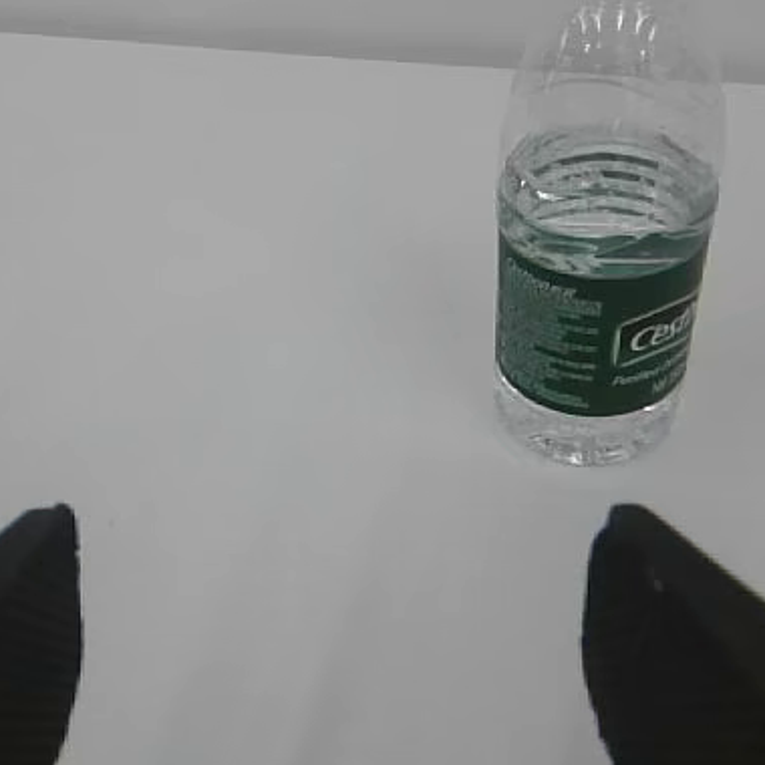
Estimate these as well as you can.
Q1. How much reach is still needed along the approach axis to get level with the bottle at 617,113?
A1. That'd be 5.7 in.

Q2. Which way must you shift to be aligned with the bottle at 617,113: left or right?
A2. For the bottle at 617,113, it's right.

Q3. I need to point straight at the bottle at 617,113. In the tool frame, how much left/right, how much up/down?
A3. Shift 2.9 in right and 0.8 in up.

